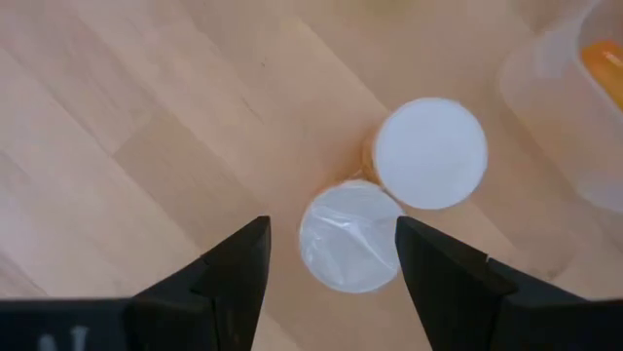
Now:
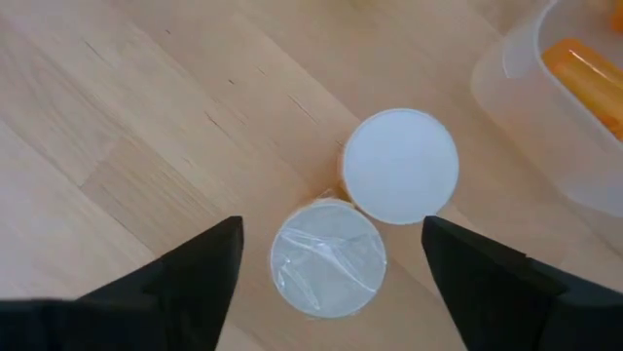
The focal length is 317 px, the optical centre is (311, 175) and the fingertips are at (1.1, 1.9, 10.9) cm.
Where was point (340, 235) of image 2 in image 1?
[367, 215]
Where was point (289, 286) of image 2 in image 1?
[317, 261]
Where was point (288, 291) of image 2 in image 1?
[316, 265]
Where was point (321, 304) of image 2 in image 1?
[345, 280]
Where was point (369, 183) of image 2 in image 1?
[399, 169]
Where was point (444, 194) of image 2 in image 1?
[470, 183]
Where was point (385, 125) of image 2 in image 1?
[420, 114]
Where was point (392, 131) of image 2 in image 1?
[425, 120]
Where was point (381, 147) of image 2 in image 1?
[413, 135]
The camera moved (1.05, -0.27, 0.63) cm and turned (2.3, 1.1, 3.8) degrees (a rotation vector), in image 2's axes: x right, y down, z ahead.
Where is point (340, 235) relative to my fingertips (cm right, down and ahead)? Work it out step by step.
Match in image 1: (367, 215)
Lens distortion: small
With the camera's turn undone = (367, 215) rotated by (-2.3, -1.1, -3.8) degrees = (364, 224)
Shift in x = 364 - 340 = 24 px
Pixels from centre = 364 - 311 = 53 px
Depth = (focal length × move right - pixels from centre × move ahead) / shift = (317 × 1.05 - 53 × 0.63) / 24 = (332.85 - 33.39) / 24 = 299.46 / 24 = 12.5 cm
Right of the camera = (x - centre x) × depth / focal length = (340 - 311) × 12.5 / 317 = 1.1 cm
Down from the camera = (y - centre y) × depth / focal length = (235 - 175) × 12.5 / 317 = 2.4 cm
Offset = (right, down, depth) - fingertips = (1.1, 2.4, 12.5) - (1.1, 1.9, 10.9) = (0.0, 0.5, 1.6) cm
Is that point where the fingertips would close? maybe
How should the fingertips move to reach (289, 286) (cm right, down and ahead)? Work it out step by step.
Match in image 1: (317, 261)
Lens distortion: small
With the camera's turn undone = (317, 261) rotated by (-2.3, -1.1, -3.8) degrees = (317, 274)
Shift in x = 317 - 289 = 28 px
Pixels from centre = 317 - 311 = 6 px
Depth = (focal length × move right - pixels from centre × move ahead) / shift = (317 × 1.05 - 6 × 0.63) / 28 = (332.85 - 3.78) / 28 = 329.07 / 28 = 11.8 cm
Right of the camera = (x - centre x) × depth / focal length = (289 - 311) × 11.8 / 317 = -0.8 cm
Down from the camera = (y - centre y) × depth / focal length = (286 - 175) × 11.8 / 317 = 4.1 cm
Offset = (right, down, depth) - fingertips = (-0.8, 4.1, 11.8) - (1.1, 1.9, 10.9) = (-1.9, 2.2, 0.9) cm
Is that point where the fingertips would close? no
